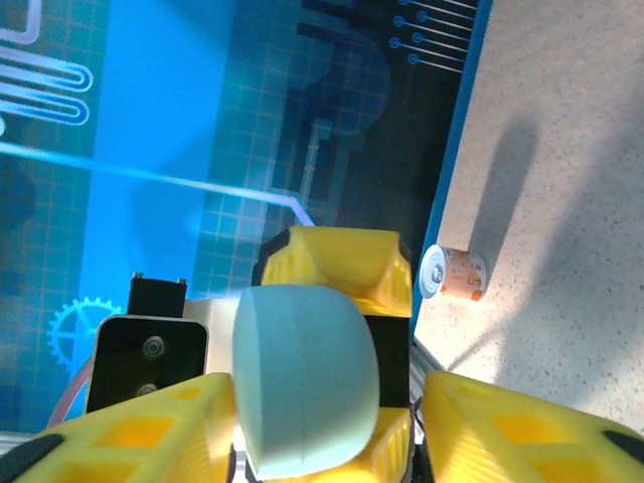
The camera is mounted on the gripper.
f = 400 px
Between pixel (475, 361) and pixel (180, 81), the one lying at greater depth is pixel (180, 81).
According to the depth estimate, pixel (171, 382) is 15 centimetres from the camera.
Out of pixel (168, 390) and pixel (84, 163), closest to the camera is pixel (168, 390).
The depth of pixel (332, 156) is 71 centimetres.
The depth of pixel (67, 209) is 67 centimetres.
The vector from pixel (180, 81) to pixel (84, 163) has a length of 21 centimetres.
